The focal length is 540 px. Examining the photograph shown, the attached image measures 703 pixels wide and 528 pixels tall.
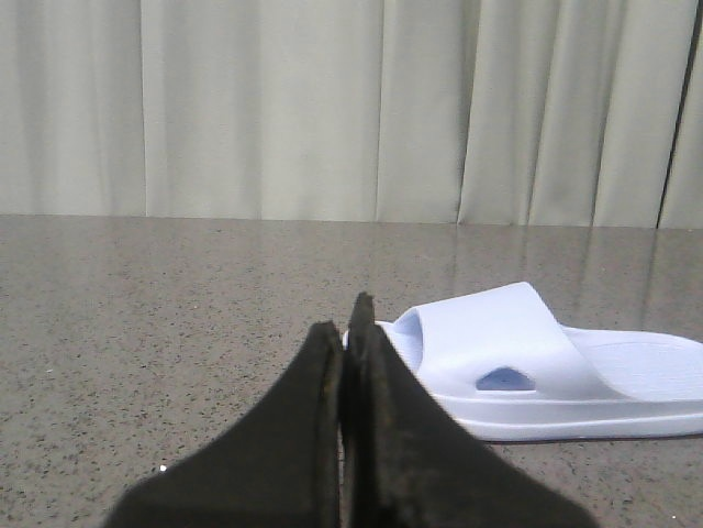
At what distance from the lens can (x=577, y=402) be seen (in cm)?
28.6

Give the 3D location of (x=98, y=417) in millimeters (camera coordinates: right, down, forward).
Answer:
(-139, 97, 298)

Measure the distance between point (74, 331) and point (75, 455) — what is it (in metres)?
0.154

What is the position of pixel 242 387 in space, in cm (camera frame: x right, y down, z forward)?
(-6.8, 9.1, 33.1)

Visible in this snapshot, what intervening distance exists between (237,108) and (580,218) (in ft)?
1.672

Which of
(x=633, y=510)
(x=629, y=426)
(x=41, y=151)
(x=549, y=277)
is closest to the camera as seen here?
(x=633, y=510)

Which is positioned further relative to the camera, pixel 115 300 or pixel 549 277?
pixel 549 277

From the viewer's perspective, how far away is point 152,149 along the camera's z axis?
72.0 centimetres

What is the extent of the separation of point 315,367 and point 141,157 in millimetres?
695

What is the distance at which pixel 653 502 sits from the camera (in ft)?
0.816

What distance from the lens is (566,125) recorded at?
2.448ft

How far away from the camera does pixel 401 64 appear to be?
27.87 inches

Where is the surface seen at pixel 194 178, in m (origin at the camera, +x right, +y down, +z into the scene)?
(-0.215, -0.083, 0.736)

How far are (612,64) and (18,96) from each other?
30.88 inches

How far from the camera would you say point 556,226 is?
781 mm

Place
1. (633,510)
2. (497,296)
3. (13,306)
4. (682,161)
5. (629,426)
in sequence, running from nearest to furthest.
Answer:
(633,510)
(629,426)
(497,296)
(13,306)
(682,161)

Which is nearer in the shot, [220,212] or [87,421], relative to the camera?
[87,421]

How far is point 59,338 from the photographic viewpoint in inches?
15.30

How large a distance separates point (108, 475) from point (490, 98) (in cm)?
62.4

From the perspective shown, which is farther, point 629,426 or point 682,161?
point 682,161

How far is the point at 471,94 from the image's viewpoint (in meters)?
0.722

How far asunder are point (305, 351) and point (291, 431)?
1.32 inches

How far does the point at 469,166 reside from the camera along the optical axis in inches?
29.22
